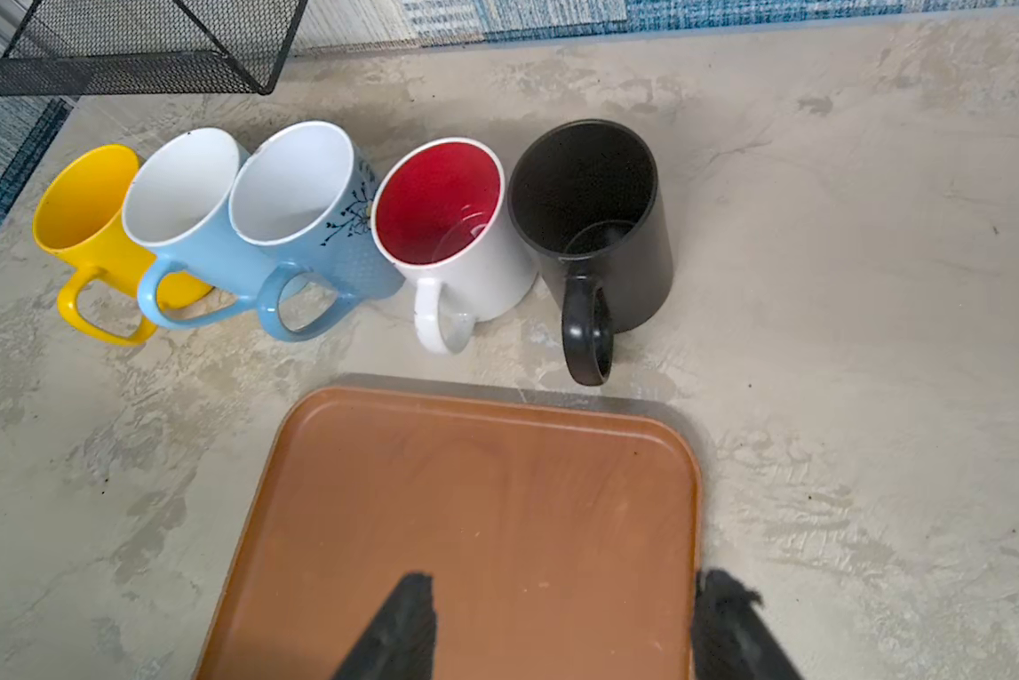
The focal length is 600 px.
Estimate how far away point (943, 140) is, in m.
0.378
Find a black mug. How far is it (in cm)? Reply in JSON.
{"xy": [583, 184], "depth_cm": 36.5}
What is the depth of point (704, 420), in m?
0.339
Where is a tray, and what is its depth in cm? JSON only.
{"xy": [541, 507], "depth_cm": 33.6}
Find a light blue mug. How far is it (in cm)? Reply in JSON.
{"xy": [179, 192], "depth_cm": 40.6}
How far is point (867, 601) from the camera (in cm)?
28.5
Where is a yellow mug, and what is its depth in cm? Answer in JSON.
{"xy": [79, 214], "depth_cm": 43.0}
